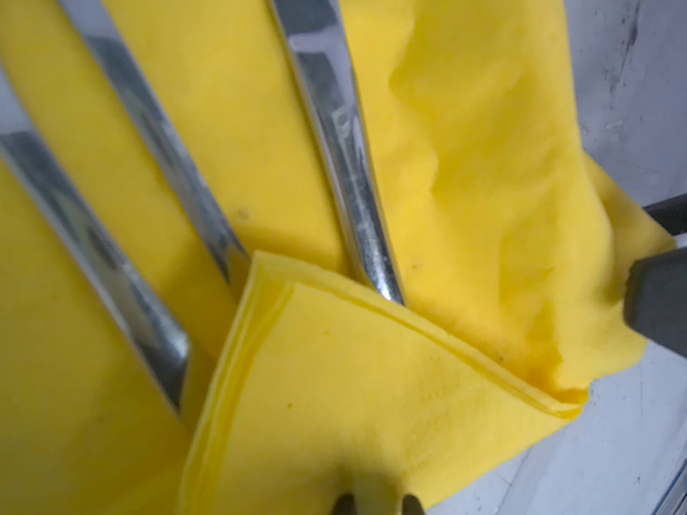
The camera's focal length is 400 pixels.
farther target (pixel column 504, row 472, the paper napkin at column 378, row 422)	Pixel column 504, row 472
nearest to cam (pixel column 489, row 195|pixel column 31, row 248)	Pixel column 31, row 248
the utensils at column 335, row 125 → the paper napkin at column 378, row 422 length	58 mm
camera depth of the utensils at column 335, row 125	77 mm
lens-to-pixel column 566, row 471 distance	149 mm
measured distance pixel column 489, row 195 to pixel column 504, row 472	94 mm
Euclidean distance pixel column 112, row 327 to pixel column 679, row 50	201 mm
